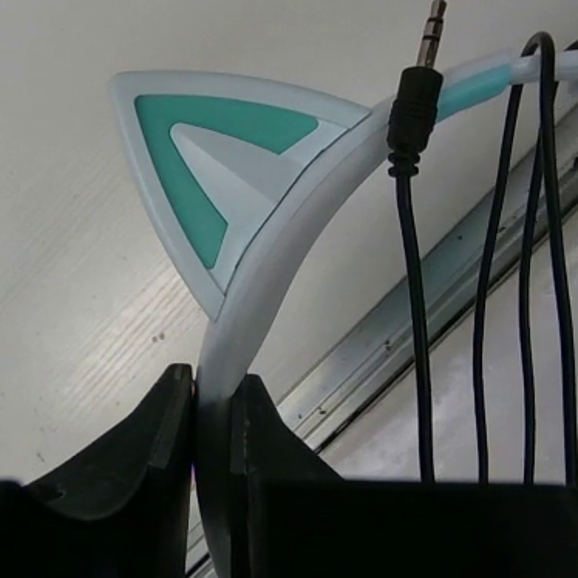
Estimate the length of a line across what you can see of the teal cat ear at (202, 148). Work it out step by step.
Physical span ≈ 4.0 cm
Edge pixels: (112, 81), (277, 204)
Apparent span = sqrt((277 - 112)^2 + (204 - 81)^2) = 206 px
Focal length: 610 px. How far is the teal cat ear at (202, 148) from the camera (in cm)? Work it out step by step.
Distance from the camera = focal length * physical span / apparent span = 610 * 4.0 / 206 = 11.8 cm
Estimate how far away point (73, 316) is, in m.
0.39
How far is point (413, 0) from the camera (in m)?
0.35
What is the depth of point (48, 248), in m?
0.39
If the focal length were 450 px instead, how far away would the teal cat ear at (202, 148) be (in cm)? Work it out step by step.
Distance from the camera = focal length * physical span / apparent span = 450 * 4.0 / 206 = 8.7 cm
